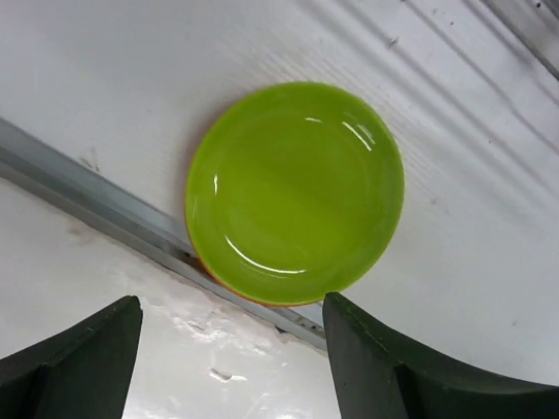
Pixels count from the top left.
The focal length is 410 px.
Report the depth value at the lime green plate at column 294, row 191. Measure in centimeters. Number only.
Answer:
28.1
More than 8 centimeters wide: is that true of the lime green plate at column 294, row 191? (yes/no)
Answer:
Yes
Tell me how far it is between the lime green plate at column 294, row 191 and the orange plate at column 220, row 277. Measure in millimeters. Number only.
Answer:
78
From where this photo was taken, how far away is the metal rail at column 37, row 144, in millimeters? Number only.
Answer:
255
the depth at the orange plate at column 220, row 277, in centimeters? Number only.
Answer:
28.1
